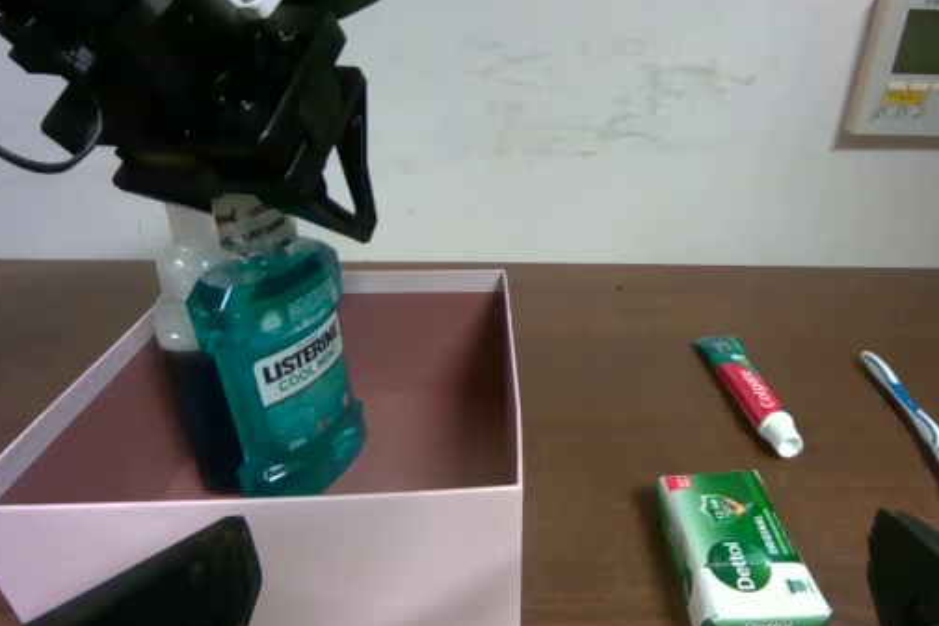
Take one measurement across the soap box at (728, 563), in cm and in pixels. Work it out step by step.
Actual span ≈ 5.4 cm
Opposite edges: (680, 577), (792, 545)
Span in pixels = √((792 - 680)² + (577 - 545)²) = 116 px
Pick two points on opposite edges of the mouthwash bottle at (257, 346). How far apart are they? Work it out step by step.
Actual span ≈ 5.9 cm
Opposite edges: (211, 354), (339, 333)
Span in pixels = √((339 - 211)² + (354 - 333)²) = 130 px
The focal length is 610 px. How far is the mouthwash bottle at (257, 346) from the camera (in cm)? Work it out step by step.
Distance from the camera = focal length × actual span / span in pixels = 610 × 5.9 / 130 = 27.7 cm
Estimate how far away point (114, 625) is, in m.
0.067
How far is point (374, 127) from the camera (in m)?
0.556
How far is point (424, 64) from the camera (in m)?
0.531
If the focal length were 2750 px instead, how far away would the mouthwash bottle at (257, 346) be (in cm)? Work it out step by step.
Distance from the camera = focal length × actual span / span in pixels = 2750 × 5.9 / 130 = 124.8 cm
